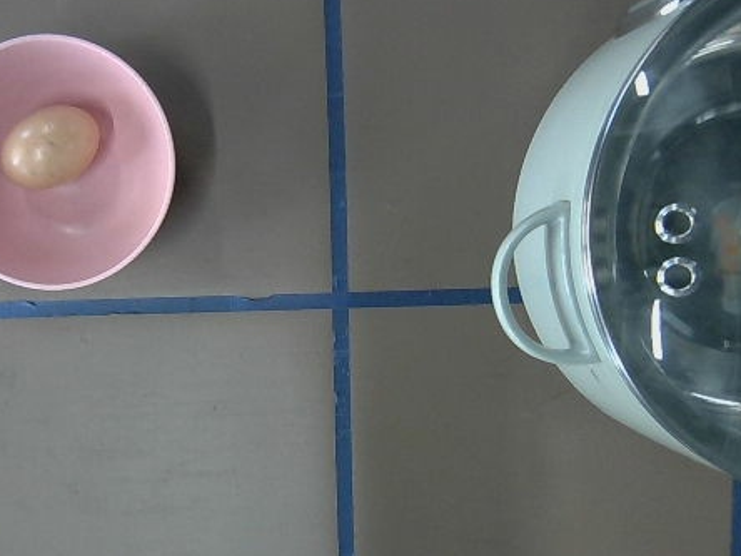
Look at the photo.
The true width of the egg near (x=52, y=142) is 6cm.
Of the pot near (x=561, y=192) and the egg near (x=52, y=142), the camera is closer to the pot.
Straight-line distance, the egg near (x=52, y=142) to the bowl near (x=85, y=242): 6cm.
